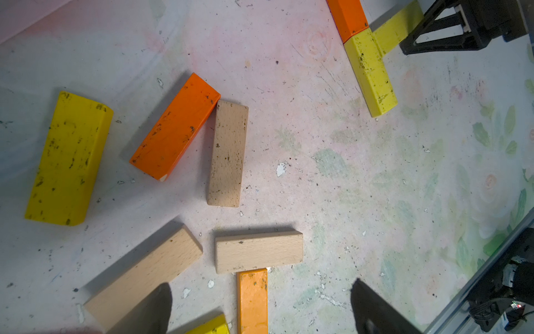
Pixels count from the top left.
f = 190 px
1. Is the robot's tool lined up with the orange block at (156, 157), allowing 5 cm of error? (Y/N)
N.
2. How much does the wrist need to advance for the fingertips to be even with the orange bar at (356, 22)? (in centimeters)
Close to 19 cm.
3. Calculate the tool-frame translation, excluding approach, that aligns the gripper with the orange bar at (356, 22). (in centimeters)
Move the gripper 10 cm right and 14 cm up.
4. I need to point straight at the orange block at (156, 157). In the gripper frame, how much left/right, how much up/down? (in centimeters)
It's 9 cm left and 3 cm up.
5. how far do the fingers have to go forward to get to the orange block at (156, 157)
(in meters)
Looks like 0.08 m.
